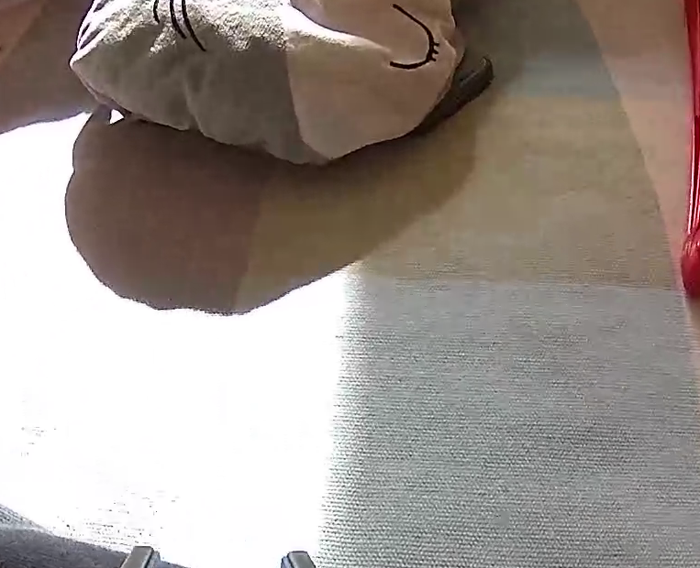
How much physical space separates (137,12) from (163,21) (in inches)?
0.76

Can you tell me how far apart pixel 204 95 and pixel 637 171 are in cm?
19.4

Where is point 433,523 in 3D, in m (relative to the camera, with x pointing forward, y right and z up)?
(0.198, 0.027, -0.071)

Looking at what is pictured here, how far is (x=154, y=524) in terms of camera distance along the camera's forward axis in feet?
0.673

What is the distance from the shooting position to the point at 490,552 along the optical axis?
19.0 centimetres

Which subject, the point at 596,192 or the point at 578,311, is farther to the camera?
the point at 596,192

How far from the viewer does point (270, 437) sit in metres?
0.223

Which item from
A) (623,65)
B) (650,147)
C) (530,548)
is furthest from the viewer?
(623,65)

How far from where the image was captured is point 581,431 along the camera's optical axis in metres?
0.214

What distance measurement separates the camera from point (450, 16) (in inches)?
12.54

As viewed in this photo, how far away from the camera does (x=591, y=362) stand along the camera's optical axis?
0.757ft

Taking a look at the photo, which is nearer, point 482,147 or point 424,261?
point 424,261

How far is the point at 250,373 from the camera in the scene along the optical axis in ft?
0.789

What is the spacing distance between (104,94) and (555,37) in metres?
0.257

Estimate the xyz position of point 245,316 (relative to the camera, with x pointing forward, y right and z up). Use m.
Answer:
(0.258, -0.040, -0.012)

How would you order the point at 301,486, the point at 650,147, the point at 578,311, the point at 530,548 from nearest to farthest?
1. the point at 530,548
2. the point at 301,486
3. the point at 578,311
4. the point at 650,147

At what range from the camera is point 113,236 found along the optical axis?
0.298 metres

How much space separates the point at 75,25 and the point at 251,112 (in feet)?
0.929

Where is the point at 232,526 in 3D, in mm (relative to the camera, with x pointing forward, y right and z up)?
(203, -36, -76)

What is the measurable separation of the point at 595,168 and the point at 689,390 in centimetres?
11.6

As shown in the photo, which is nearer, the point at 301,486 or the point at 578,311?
the point at 301,486

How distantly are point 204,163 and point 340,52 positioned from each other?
0.288 feet

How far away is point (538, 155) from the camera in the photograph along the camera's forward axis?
11.96 inches
